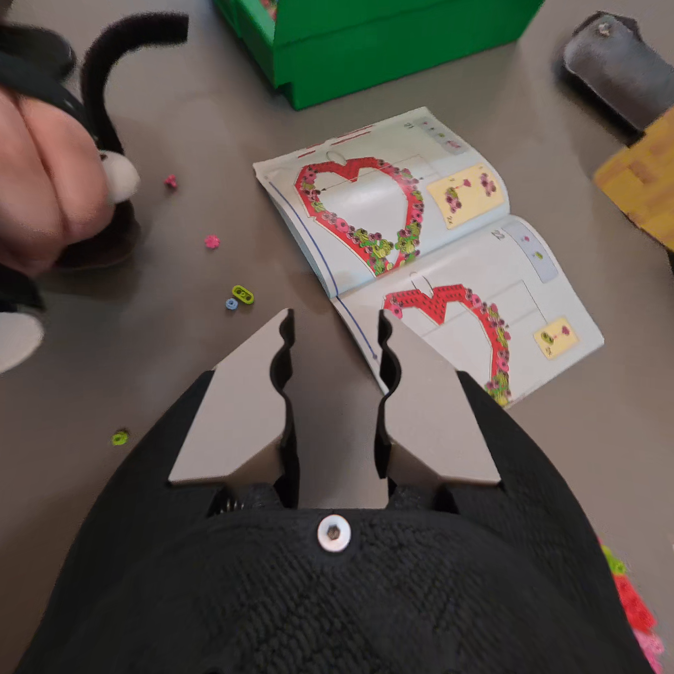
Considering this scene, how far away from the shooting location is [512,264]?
21.4 centimetres

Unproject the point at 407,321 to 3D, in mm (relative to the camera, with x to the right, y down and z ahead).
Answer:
(49, -11, 196)

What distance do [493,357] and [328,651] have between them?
0.654 ft

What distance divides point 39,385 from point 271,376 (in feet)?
0.576

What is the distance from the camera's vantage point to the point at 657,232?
239mm

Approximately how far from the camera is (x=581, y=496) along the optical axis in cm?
18.4

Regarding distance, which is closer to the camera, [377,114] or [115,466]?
[115,466]

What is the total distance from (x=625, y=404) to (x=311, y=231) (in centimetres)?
25.5

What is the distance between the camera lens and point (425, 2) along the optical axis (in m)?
0.212

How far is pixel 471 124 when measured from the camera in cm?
26.0

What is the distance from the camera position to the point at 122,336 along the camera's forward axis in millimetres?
181

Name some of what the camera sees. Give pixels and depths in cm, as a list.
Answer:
- grey tabletop [164,364]: 17.9 cm
- lime stud [119,437]: 16.4 cm
- blue stud [231,303]: 19.3 cm
- open instruction booklet [430,255]: 21.6 cm
- green box [364,47]: 22.0 cm

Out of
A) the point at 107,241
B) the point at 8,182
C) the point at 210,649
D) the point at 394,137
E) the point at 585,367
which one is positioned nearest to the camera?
the point at 210,649

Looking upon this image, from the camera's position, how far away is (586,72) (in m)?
0.273

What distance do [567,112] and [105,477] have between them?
1.569ft

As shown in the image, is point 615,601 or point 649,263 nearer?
point 615,601

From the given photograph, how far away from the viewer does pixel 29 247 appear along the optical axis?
0.331ft

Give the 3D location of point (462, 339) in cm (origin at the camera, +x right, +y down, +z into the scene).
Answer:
(8.9, 0.2, 20.0)
